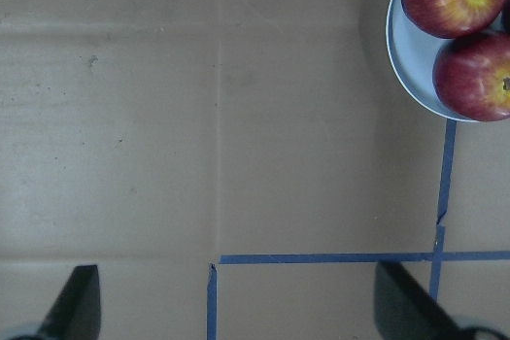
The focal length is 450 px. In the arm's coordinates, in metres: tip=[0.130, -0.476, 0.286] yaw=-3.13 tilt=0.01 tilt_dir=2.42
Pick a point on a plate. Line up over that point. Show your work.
Plate: at (414, 48)
Going straight down, the gripper lands at: (211, 133)
Gap right in the image ≈ 0.195 m
Gap up in the image ≈ 0.081 m
Image right, in the arm's axes = (cos(yaw), sin(yaw)) = (cos(-3.13), sin(-3.13)) = (-1.000, -0.012)
Image up, in the arm's axes = (-sin(yaw), cos(yaw)) = (0.012, -1.000)
Move = gap right × image right + gap up × image up = 0.195 × (-1.000, -0.012) + 0.081 × (0.012, -1.000) = (-0.194, -0.083) m
Goal = tip + move = (0.130, -0.476) + (-0.194, -0.083) = (-0.064, -0.559) m
Length of the move = √((-0.194)² + (-0.083)²) = 0.211 m
Lined up already (within 0.02 m)? 0.211 ≥ 0.02, so no
